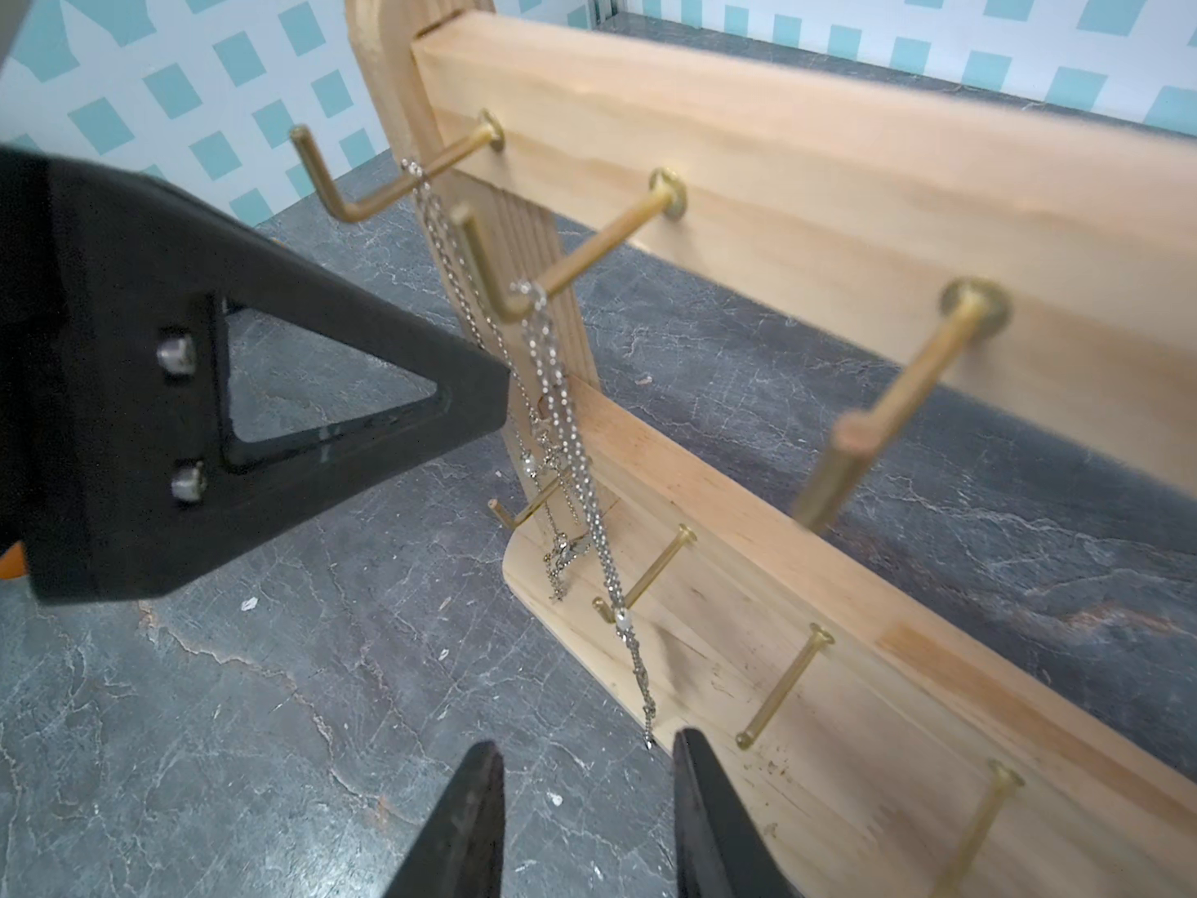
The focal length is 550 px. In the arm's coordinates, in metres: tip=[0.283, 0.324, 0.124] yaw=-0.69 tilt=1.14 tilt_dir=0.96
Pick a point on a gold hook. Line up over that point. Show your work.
Gold hook: at (397, 188)
Going straight down, the gripper lands at: (645, 861)
Gap right in the picture: about -0.020 m
Gap up in the picture: about 0.070 m
Picture right, in the arm's axes = (cos(yaw), sin(yaw)) = (cos(-0.69), sin(-0.69)) = (0.771, -0.637)
Picture up, in the arm's axes = (-sin(yaw), cos(yaw)) = (0.637, 0.771)
Move = gap right * picture right + gap up * picture up = -0.020 * (0.771, -0.637) + 0.070 * (0.637, 0.771) = (0.029, 0.067) m
Target = tip + move = (0.283, 0.324) + (0.029, 0.067) = (0.312, 0.391) m
Length of the move = sqrt(0.029^2 + 0.067^2) = 0.073 m
Lined up before the move (within 0.02 m)? 0.073 >= 0.02, so no
